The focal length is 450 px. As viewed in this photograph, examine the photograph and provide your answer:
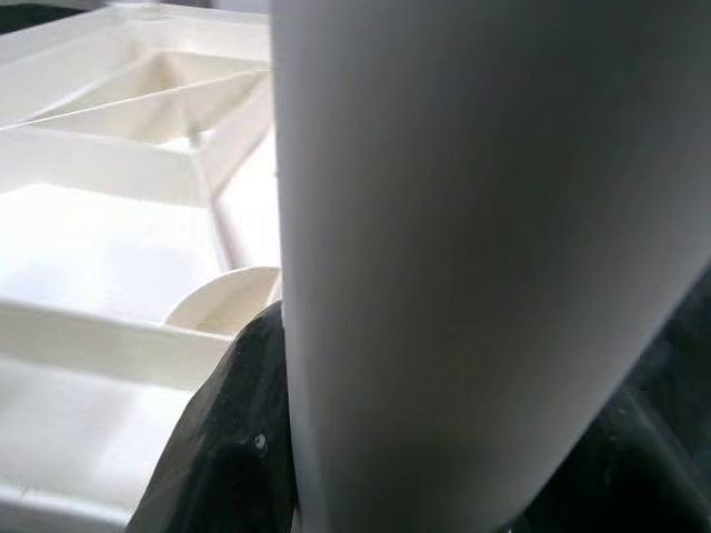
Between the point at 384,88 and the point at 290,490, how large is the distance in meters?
0.053

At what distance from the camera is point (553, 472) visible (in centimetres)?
6.0

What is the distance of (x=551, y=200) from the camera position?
0.048 m

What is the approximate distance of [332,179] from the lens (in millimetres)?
54

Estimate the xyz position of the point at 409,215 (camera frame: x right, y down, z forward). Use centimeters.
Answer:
(0.6, -0.5, 5.2)

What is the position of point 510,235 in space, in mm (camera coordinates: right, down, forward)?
(17, -3, 50)

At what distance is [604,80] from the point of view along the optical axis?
0.042 metres

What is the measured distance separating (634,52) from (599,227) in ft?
0.058

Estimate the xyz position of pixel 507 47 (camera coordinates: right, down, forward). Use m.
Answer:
(0.015, -0.020, 0.043)

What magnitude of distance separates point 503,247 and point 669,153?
1.9 cm

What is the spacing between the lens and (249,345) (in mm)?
65

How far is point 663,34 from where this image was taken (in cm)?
4.0

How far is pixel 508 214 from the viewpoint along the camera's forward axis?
4.9 cm

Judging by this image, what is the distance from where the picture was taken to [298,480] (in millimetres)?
64

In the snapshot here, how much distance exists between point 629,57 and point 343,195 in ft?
0.104

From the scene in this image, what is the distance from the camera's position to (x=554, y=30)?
0.042 m

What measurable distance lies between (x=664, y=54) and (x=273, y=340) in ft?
0.183

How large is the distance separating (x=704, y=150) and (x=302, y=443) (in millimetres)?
59

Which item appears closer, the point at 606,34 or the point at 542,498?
the point at 606,34
